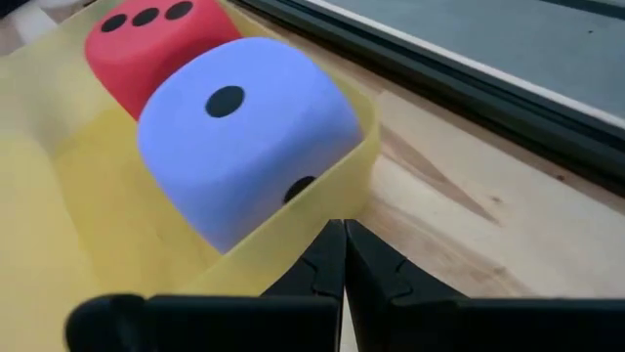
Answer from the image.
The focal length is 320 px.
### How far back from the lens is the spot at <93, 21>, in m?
Looks like 0.252 meters.

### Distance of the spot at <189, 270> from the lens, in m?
Roughly 0.188 meters from the viewpoint.

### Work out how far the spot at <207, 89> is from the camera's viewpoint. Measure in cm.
About 14.0 centimeters.

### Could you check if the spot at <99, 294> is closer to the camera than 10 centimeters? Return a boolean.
false

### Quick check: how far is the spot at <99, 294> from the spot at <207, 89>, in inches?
Roughly 5.9 inches in a straight line.

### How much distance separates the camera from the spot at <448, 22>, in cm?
I'd say 146.8 centimeters.

